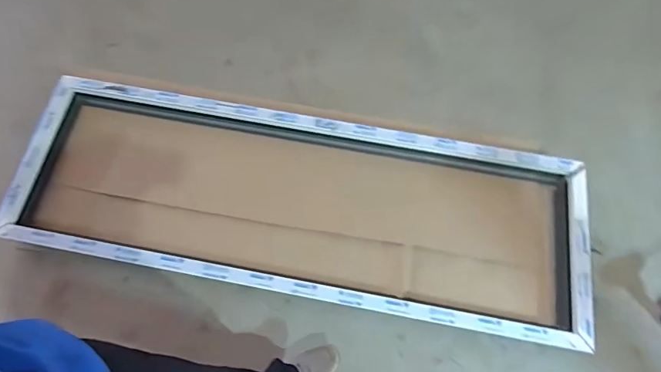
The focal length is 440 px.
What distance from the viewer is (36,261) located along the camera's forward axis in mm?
1418

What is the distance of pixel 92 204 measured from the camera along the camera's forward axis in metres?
1.528

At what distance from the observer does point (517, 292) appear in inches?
56.71

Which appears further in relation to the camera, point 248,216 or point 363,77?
point 363,77

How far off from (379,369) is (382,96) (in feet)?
3.480

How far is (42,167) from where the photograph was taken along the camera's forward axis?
156.4cm

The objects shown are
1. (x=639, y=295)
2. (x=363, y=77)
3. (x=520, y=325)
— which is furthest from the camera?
(x=363, y=77)

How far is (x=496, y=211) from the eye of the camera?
1520mm

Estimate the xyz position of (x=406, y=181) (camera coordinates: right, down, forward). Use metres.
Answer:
(0.270, -0.013, 1.604)

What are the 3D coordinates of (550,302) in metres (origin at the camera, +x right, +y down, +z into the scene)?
(0.694, 0.370, 1.421)

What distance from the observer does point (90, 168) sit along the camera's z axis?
157.5 centimetres

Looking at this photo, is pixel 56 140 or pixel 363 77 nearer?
pixel 56 140

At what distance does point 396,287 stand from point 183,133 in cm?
93.6

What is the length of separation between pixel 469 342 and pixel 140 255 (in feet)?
3.565

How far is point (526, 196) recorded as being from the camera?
1.544 meters

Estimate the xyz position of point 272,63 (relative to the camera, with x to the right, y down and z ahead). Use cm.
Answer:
(-24.9, -51.5, 188.8)

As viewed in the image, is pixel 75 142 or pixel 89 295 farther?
pixel 75 142

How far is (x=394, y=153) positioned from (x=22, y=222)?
51.88 inches

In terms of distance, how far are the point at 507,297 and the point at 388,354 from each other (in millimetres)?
428

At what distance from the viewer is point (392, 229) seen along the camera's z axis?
1527 mm

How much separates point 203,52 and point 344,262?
1.056 m

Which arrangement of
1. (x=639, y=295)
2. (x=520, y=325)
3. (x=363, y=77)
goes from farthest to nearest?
(x=363, y=77) > (x=639, y=295) > (x=520, y=325)

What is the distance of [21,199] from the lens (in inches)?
58.11
